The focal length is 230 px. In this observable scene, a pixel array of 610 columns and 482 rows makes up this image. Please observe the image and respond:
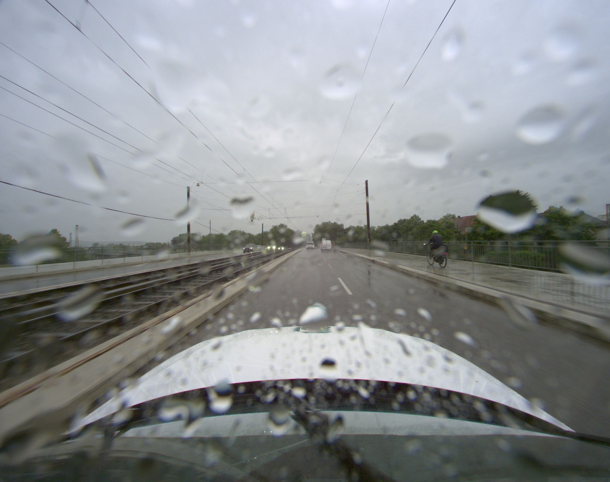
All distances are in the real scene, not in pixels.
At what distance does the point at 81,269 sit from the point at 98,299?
14135 mm

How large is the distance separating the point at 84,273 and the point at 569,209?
262 ft

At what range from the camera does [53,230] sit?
3008 inches

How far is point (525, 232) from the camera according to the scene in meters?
53.1

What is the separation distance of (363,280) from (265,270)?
4564 millimetres

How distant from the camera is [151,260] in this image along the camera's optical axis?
22.7 m

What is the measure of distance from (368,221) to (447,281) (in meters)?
31.0

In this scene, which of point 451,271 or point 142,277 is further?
point 142,277

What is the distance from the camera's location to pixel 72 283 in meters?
8.66

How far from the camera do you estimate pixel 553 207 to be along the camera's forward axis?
51683 mm

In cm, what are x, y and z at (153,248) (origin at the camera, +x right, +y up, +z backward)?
(-2030, -114, -2966)

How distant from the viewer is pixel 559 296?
5.18 m

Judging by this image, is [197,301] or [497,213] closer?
[197,301]

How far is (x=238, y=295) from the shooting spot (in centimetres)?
652

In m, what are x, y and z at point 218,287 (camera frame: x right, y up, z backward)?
(-3.00, -1.56, -7.51)

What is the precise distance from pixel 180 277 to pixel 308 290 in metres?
6.02

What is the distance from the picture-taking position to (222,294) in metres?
5.92

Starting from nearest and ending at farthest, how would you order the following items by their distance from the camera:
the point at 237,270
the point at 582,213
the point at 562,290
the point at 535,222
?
the point at 562,290 → the point at 237,270 → the point at 582,213 → the point at 535,222

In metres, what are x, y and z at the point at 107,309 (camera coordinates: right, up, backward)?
(-4.72, -1.61, -5.35)

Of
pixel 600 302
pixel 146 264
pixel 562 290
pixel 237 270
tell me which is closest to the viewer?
pixel 600 302

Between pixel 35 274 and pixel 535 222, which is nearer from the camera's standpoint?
pixel 35 274

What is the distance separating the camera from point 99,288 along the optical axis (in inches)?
318

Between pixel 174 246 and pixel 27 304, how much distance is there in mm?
31720
